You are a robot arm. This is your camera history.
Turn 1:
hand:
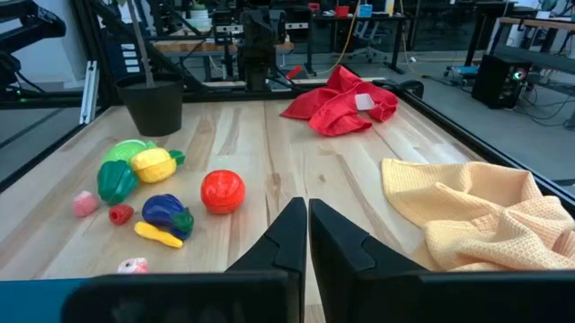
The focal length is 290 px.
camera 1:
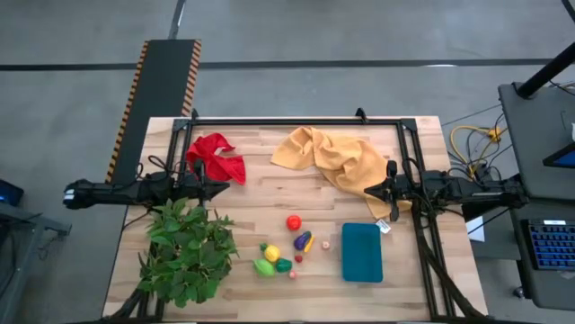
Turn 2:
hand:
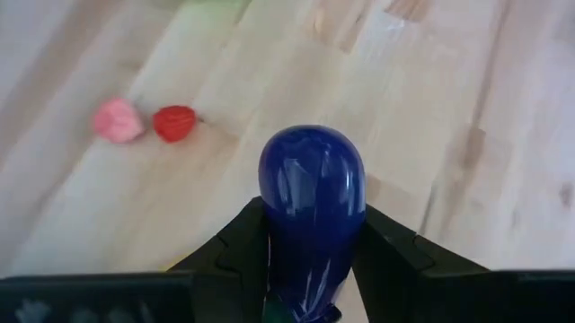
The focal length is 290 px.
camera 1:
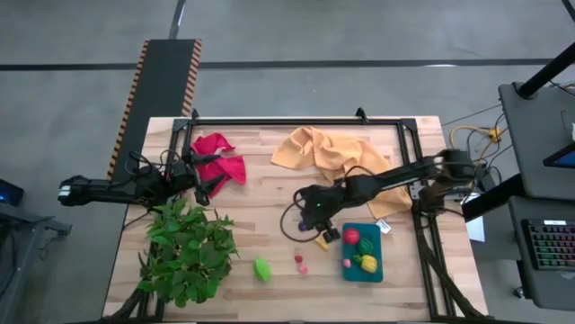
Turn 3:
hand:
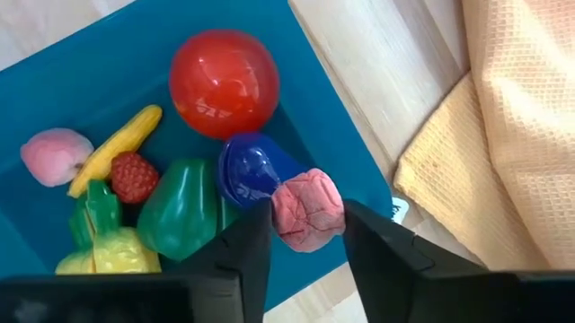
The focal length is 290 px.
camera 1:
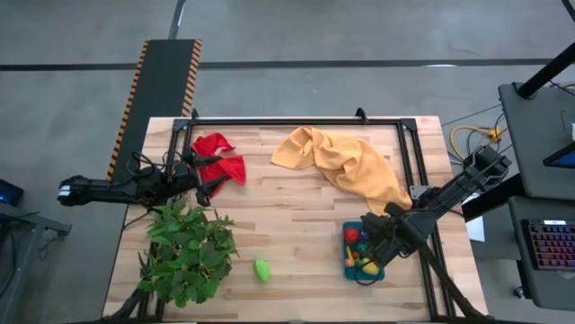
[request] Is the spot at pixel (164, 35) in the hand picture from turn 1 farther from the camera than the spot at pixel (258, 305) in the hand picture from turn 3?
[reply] Yep
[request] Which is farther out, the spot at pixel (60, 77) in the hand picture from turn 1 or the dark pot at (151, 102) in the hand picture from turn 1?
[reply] The spot at pixel (60, 77) in the hand picture from turn 1
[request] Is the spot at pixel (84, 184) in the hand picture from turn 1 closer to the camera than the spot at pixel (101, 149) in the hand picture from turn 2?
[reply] Nope
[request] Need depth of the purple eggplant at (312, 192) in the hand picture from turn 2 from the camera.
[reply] 0.081 metres
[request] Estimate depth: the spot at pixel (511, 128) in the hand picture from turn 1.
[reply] 2.636 metres
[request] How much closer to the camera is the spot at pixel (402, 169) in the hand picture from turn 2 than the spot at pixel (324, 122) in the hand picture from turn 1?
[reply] 0.360 metres
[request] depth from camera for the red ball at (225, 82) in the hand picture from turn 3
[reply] 0.130 metres
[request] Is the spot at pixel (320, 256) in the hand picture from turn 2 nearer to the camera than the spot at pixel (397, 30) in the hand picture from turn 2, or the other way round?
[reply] The spot at pixel (320, 256) in the hand picture from turn 2
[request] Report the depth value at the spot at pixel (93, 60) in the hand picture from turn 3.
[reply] 0.163 metres
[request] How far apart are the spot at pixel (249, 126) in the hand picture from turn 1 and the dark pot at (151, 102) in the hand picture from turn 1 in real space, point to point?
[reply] 0.184 metres
